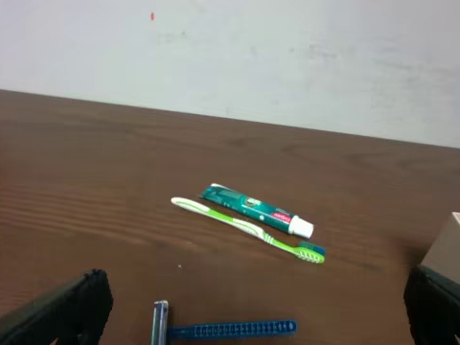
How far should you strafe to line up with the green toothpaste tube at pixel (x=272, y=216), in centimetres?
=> Right: 2.5 centimetres
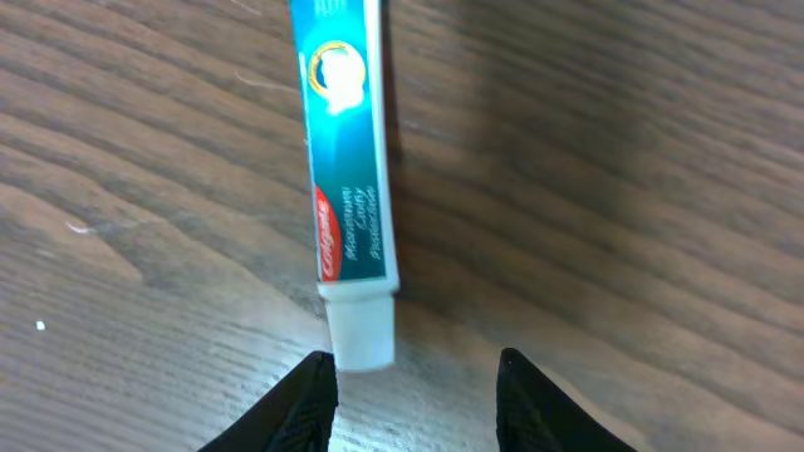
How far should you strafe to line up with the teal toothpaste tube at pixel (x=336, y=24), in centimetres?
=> Left: 1.7 centimetres
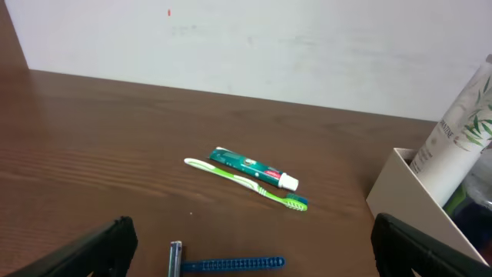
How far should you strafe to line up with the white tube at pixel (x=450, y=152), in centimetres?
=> Right: 19.0 centimetres
